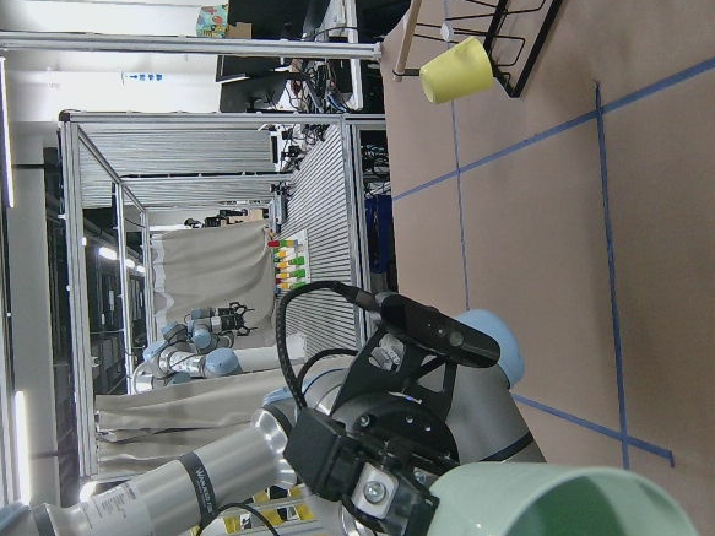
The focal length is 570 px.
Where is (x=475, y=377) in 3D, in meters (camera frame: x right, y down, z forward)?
(0.081, 0.075, 0.391)

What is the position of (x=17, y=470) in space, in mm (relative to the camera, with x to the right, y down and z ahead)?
(-779, 465, 1300)

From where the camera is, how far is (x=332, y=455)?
27.7 centimetres

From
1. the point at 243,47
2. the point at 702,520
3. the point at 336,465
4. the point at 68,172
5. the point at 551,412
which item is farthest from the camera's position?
the point at 68,172

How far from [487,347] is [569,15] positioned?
0.553 meters

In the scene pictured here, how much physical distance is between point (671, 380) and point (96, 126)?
2023mm

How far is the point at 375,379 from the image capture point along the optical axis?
35.7 cm

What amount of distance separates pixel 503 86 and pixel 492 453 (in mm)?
668

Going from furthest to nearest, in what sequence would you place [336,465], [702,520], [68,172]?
[68,172]
[702,520]
[336,465]

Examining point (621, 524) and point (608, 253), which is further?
point (608, 253)

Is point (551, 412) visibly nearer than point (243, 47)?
Yes

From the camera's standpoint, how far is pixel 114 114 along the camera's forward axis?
6.493 ft

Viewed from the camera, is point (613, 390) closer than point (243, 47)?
Yes

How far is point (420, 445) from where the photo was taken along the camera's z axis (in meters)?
0.323

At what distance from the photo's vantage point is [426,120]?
121.7 centimetres

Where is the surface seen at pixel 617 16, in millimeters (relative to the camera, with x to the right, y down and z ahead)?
(299, -289, 648)

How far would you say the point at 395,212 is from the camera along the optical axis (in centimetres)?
146.5

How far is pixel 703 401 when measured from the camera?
0.583m

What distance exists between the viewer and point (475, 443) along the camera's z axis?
1.244 feet

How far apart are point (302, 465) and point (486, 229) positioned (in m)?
0.766

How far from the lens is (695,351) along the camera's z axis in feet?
1.920

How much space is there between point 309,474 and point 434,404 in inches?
4.23

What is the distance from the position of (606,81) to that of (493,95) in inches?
10.85
